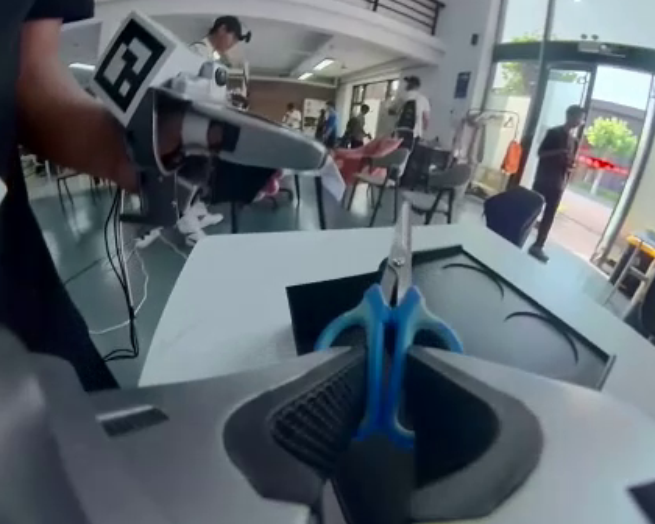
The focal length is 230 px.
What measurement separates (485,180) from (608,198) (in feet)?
6.269

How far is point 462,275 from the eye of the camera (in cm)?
27.2

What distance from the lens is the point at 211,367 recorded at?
25.2 centimetres

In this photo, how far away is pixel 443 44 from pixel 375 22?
144.8cm

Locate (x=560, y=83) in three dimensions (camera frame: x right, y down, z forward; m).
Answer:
(2.922, -2.332, 1.538)

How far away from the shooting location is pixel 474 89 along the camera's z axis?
8.499 feet

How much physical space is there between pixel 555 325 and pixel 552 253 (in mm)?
3068

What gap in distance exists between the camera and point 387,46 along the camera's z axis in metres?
2.721

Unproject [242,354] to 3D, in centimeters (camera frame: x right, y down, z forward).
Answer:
(-9.8, 10.5, 26.8)

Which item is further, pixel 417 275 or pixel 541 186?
pixel 541 186

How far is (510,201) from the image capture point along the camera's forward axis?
3.272 feet

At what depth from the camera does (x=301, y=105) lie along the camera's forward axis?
528.6 cm

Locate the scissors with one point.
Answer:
[385,334]

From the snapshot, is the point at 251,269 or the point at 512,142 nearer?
the point at 251,269

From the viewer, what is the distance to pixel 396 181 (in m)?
2.199

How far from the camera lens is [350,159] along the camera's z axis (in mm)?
2481

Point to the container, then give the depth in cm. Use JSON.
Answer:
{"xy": [513, 331], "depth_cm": 19.2}

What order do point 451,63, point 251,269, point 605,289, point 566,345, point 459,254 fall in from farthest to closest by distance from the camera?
point 451,63 → point 605,289 → point 251,269 → point 459,254 → point 566,345

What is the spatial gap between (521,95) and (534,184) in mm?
1881
